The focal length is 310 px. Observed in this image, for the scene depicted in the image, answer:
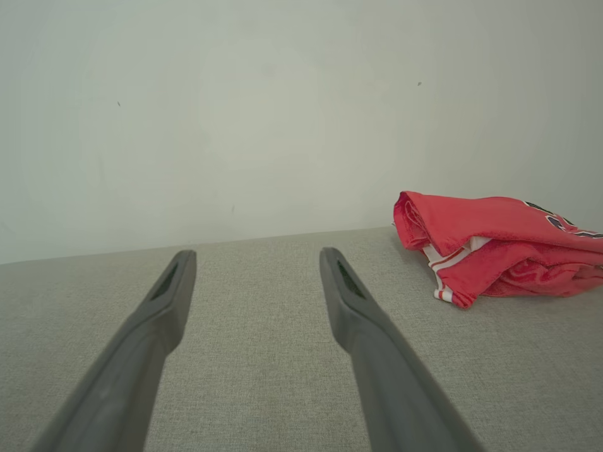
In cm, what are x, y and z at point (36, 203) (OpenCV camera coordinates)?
(-62.3, -5.6, 66.4)

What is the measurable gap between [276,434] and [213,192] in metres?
0.533

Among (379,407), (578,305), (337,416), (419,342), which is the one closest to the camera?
(379,407)

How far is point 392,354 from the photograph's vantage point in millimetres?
71

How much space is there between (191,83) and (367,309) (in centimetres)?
62.0

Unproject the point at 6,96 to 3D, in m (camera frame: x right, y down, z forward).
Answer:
(-0.606, -0.270, 0.580)

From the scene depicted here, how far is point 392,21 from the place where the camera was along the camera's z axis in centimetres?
55.7

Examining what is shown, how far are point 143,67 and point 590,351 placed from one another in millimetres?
737

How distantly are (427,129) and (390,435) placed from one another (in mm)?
643

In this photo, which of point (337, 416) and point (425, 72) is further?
point (425, 72)

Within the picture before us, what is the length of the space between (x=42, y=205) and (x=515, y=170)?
1028 mm

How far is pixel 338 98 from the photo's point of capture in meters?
0.599

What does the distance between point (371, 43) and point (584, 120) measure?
0.424m

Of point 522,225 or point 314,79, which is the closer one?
point 522,225

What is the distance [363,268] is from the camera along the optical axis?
385mm

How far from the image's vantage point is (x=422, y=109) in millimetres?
609

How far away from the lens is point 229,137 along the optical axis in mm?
620

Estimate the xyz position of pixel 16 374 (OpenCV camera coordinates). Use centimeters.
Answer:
(-27.7, 14.4, 25.7)

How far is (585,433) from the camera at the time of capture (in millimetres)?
202

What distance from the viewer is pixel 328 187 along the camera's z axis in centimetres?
66.0

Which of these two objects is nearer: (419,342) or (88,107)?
(419,342)

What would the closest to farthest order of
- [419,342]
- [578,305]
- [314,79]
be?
[419,342] → [578,305] → [314,79]

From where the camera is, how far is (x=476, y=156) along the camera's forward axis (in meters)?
0.641
